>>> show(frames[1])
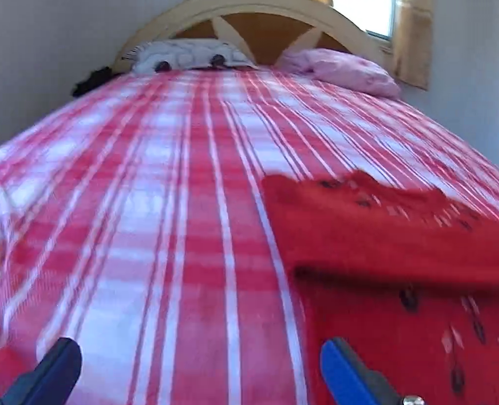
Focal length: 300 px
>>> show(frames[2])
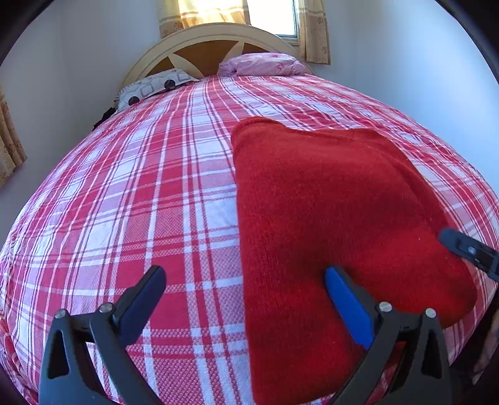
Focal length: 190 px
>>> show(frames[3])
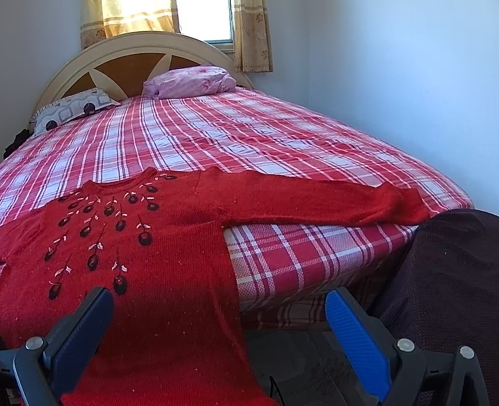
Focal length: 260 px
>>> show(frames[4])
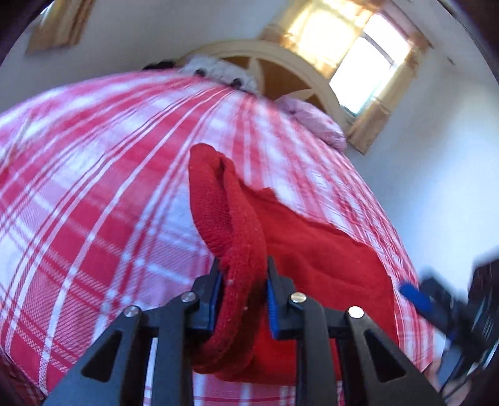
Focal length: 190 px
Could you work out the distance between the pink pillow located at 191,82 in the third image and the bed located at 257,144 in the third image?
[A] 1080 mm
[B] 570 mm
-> A
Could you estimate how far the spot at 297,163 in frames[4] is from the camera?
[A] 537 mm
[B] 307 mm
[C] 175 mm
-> A
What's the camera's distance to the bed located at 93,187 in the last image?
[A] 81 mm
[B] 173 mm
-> B
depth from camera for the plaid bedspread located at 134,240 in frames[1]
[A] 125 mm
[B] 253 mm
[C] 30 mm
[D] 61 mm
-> B
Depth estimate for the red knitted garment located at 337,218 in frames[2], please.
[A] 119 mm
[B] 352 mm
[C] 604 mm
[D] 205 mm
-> A
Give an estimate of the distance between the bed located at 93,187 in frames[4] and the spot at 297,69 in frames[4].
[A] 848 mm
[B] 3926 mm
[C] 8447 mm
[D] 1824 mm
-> D
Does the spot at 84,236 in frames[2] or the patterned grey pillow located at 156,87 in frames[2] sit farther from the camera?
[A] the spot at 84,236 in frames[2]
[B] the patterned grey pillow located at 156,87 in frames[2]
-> B
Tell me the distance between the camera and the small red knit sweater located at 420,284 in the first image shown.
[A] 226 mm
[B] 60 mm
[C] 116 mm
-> A
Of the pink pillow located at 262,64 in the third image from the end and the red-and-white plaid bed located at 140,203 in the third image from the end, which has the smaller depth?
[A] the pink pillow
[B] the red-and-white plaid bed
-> B
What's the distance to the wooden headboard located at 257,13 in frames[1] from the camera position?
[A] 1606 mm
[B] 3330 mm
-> A
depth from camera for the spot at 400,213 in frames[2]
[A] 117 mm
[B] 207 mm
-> A
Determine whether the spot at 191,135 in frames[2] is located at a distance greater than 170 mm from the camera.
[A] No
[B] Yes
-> B
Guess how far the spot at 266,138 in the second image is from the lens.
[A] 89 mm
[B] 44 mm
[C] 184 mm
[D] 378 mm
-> C
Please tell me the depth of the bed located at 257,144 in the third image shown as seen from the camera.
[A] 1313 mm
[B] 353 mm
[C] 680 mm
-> C
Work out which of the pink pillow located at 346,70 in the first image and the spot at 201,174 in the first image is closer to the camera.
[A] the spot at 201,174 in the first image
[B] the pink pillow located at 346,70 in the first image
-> A
